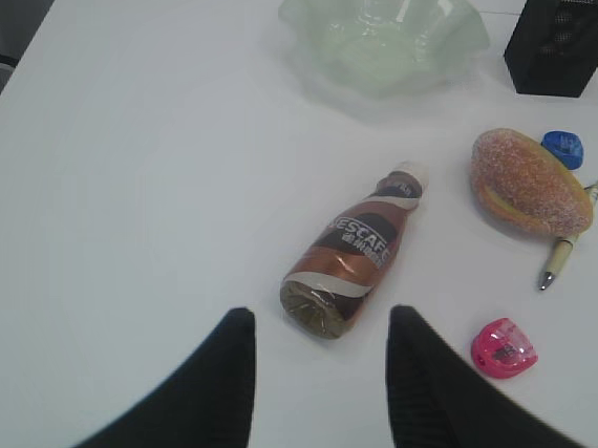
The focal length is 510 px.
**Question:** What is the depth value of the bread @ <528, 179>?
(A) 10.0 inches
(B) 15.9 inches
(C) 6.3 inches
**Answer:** B

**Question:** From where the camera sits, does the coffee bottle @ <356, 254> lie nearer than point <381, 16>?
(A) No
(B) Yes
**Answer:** B

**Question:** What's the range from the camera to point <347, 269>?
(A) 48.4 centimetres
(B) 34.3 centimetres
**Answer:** B

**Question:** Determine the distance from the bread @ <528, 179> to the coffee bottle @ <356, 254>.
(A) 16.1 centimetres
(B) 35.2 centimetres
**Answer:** A

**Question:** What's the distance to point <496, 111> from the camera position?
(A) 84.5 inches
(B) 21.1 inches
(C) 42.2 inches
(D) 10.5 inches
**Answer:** B

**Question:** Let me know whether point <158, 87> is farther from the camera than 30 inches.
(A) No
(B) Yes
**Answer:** A

